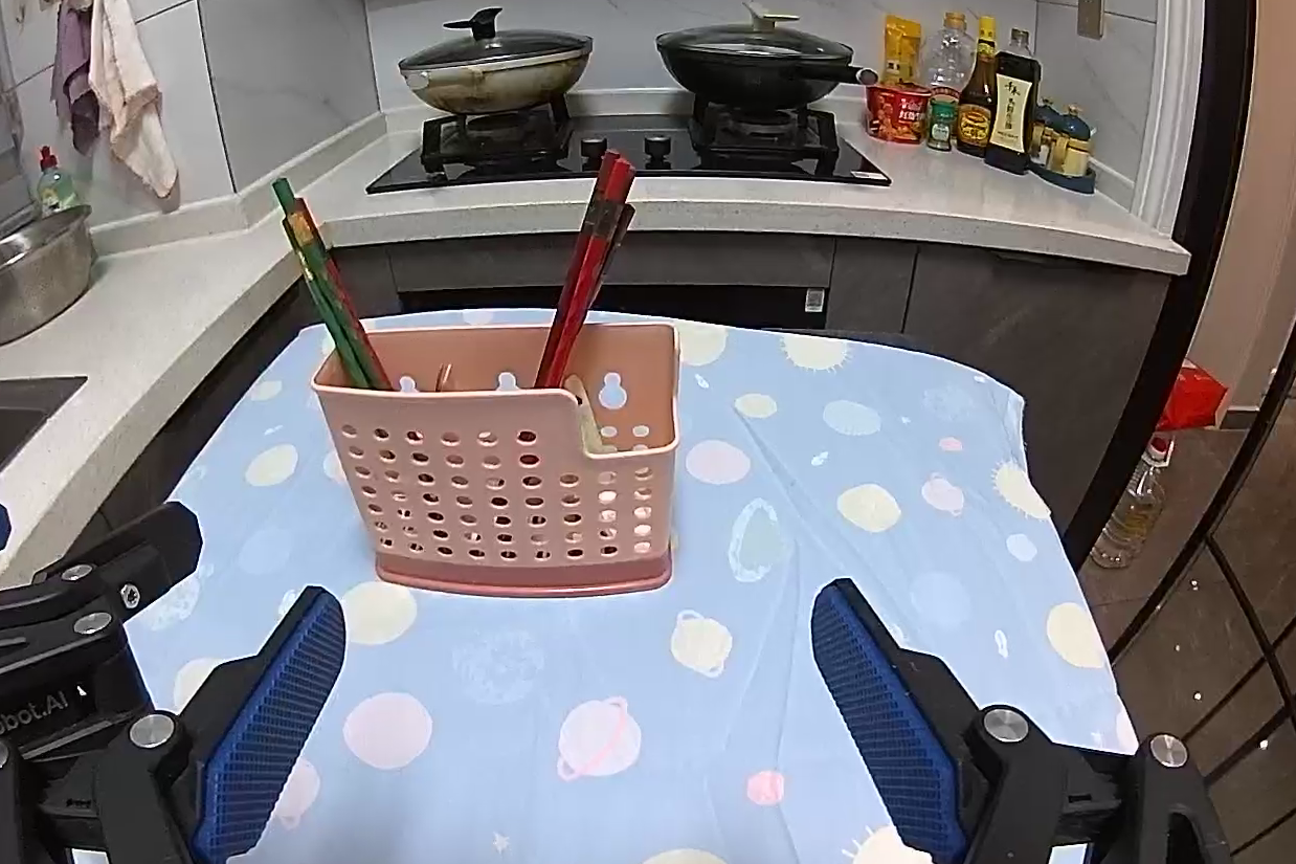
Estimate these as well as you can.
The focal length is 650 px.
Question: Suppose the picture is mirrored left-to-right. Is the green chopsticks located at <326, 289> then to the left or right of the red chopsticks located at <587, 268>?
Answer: Right

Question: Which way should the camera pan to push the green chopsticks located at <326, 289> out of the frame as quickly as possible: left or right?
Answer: Right

